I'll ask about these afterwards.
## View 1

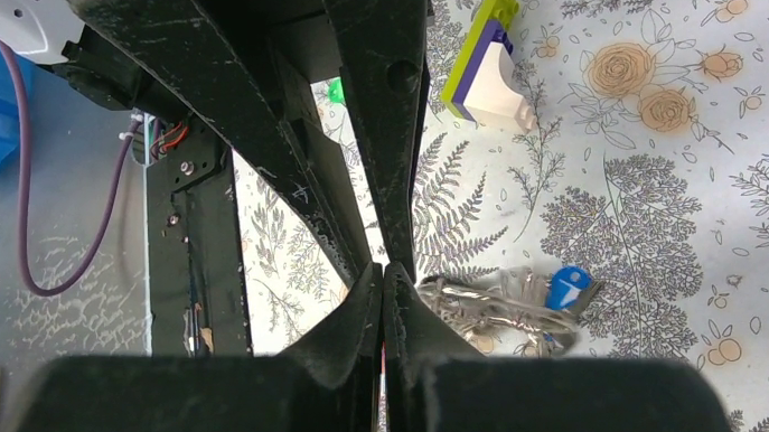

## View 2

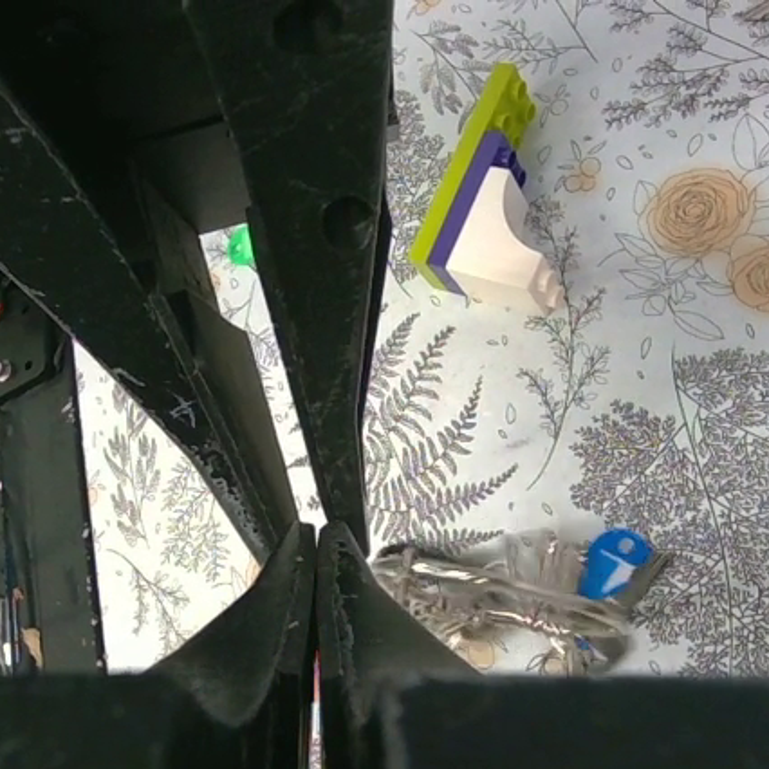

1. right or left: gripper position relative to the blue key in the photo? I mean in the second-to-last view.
Left
